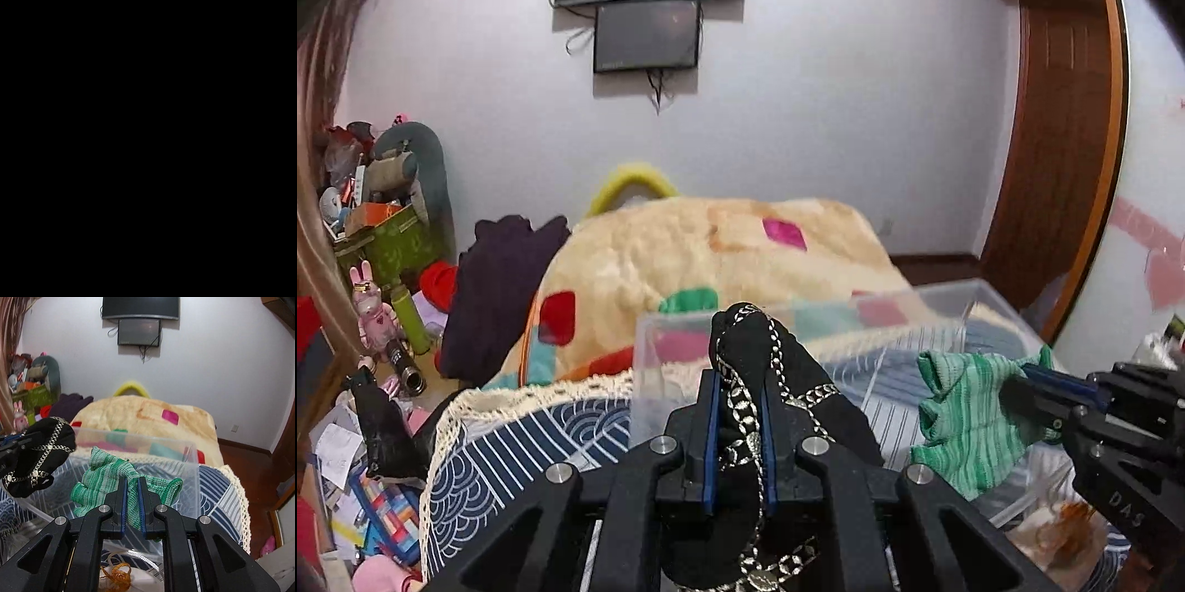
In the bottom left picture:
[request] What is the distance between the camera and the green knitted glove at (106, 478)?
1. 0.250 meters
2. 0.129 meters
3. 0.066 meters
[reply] 2
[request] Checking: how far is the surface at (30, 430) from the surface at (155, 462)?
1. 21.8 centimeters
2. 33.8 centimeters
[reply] 1
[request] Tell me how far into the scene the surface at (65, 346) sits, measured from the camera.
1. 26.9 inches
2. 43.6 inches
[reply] 2
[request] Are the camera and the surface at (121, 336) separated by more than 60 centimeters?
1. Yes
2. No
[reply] 1
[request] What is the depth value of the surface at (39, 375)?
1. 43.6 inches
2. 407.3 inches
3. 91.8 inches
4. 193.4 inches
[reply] 1
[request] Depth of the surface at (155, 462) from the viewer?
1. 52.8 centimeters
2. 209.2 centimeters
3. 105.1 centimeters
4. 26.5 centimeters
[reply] 4
